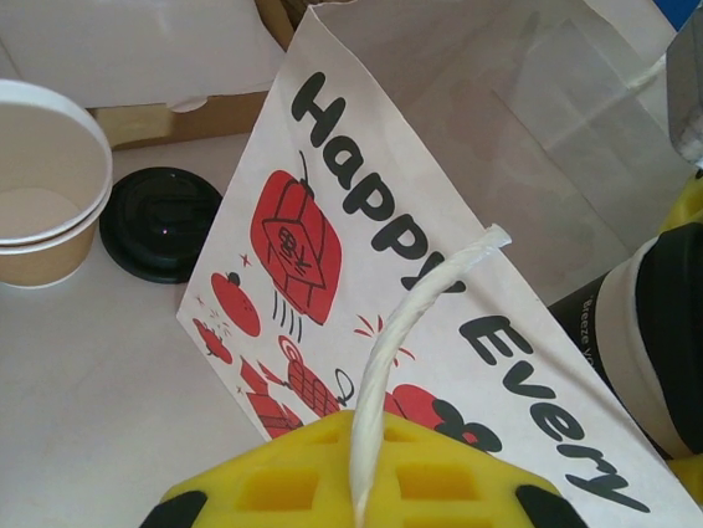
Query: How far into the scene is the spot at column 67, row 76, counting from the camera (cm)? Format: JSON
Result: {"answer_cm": 32.3}
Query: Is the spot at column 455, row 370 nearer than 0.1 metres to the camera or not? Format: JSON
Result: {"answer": false}
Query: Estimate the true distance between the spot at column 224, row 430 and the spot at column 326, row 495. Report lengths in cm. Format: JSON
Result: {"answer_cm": 27.6}
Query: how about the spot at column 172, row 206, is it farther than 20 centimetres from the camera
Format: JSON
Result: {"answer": true}
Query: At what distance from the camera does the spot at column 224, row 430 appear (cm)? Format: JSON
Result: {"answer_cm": 31.8}
